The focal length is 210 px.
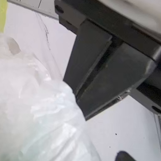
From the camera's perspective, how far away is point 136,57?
5.14 inches

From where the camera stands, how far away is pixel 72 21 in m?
0.149

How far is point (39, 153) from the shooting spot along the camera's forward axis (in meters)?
0.111

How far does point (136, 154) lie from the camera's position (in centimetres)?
44.2

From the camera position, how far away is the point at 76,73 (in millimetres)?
141

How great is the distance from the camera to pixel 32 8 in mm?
579
